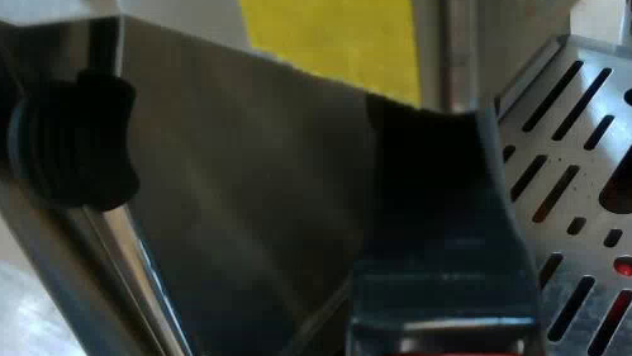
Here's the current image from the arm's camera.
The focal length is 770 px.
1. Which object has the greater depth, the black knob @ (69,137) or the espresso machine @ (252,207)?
The espresso machine is further.
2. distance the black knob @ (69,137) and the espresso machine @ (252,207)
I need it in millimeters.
roughly 77 mm
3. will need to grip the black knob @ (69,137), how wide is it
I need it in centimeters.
It measures about 2.5 cm.
